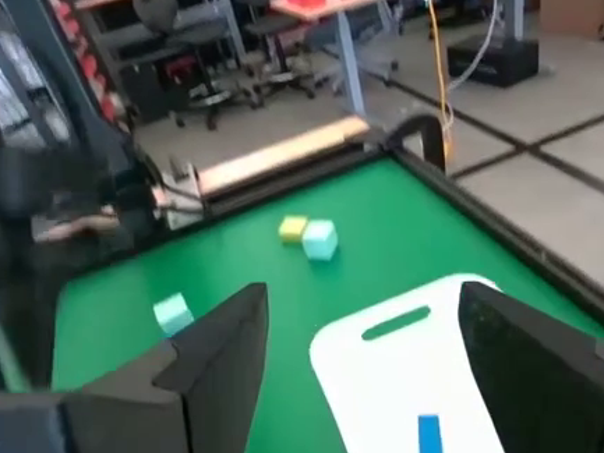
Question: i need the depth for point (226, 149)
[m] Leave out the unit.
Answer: 2.897

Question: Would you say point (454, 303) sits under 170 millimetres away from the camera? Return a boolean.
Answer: False

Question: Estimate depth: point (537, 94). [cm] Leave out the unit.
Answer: 248.3

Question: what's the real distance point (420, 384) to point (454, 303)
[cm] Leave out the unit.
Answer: 7.2

